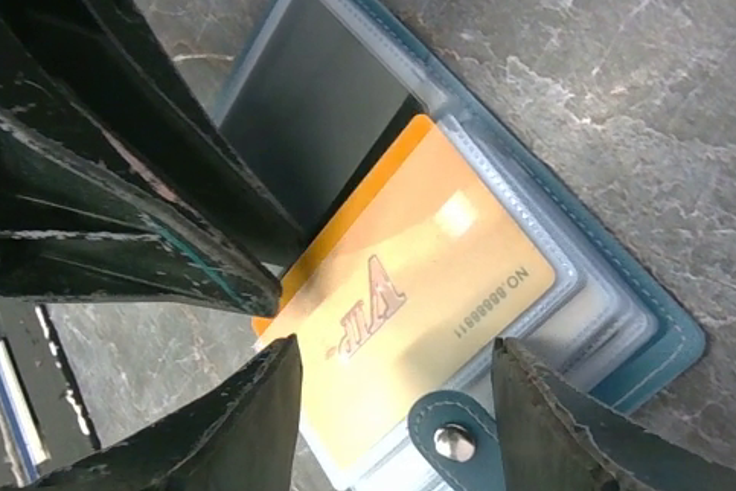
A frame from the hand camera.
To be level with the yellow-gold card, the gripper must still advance 2 centimetres.
